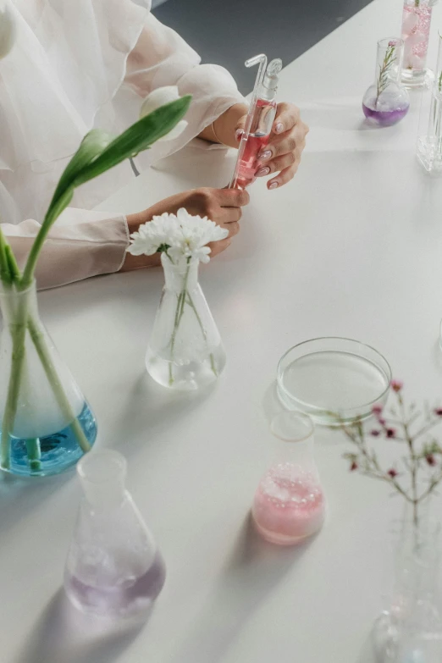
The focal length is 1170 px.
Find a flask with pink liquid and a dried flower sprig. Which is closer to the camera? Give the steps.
Flask with pink liquid: at (290, 485), depth ≈ 95.2 cm
Dried flower sprig: at (386, 69), depth ≈ 149.8 cm
Compare the depths: 95.2 < 149.8
Answer: flask with pink liquid
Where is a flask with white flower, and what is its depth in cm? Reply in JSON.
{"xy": [182, 301], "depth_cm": 104.9}
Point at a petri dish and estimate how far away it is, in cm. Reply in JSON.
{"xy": [333, 379], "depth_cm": 108.4}
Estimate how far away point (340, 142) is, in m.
1.48
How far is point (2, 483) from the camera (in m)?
1.00
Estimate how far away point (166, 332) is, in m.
1.07
